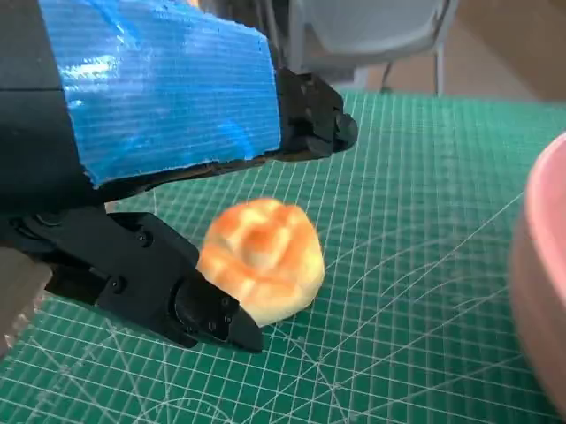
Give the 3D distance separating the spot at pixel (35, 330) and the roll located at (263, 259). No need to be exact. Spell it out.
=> fifteen centimetres
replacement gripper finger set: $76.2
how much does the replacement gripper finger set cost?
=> it costs $76.2.
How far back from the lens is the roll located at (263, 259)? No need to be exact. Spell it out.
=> nineteen centimetres
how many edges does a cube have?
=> a cube has 12 edges.
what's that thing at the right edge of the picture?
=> it's part of a pink rounded container, maybe a bowl.
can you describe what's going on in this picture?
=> a black gripper with blue tape on it is reaching toward a round, bread-like bun on a green cutting mat. part of a pink container shows at the right edge, and there's a light grey chair blurred in the background.
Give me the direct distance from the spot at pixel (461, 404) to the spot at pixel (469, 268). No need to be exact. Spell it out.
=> eight centimetres
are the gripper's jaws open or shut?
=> the jaws are open.
